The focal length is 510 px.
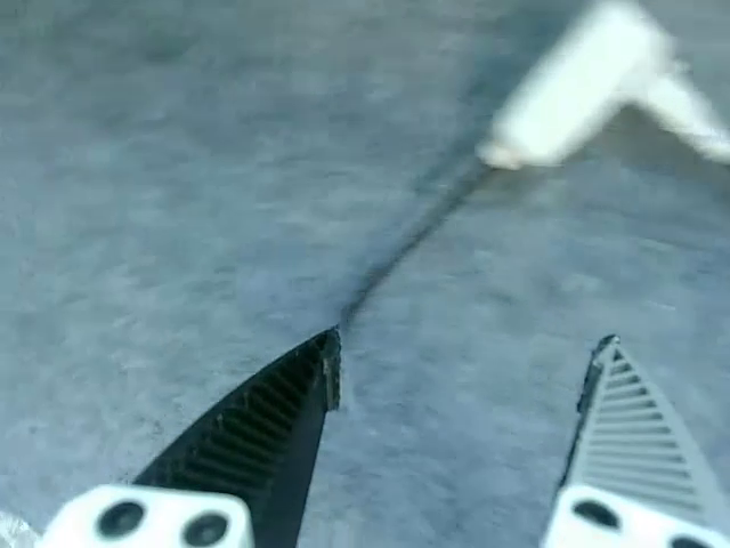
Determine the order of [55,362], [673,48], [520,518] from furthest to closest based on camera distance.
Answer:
[55,362], [520,518], [673,48]

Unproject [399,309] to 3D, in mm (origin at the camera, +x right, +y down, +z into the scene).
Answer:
(15, 14, 212)

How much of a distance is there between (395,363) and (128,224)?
0.134 meters

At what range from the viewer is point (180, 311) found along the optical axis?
0.236 meters

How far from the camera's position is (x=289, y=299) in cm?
22.3

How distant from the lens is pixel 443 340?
0.211 metres

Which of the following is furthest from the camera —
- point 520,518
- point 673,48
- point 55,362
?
point 55,362

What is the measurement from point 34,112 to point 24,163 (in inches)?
0.95

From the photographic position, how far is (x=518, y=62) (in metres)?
0.187

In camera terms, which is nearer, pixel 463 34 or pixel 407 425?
pixel 463 34

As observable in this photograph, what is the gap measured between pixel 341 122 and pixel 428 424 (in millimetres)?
130

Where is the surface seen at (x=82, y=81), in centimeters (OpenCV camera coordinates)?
(-12.1, -8.4, 22.4)

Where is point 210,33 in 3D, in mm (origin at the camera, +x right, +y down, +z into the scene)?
(-61, -97, 208)

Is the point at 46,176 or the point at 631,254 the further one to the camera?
the point at 46,176

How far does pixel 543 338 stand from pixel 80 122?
217 millimetres

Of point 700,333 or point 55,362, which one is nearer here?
point 700,333

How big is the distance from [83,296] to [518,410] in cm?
20.3

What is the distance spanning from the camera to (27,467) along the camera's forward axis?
0.274 m

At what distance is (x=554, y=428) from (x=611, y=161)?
0.345 ft

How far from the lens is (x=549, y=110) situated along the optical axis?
16.4 cm

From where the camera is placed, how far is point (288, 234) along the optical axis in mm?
217

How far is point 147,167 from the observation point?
0.225 meters

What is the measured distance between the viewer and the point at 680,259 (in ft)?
0.615
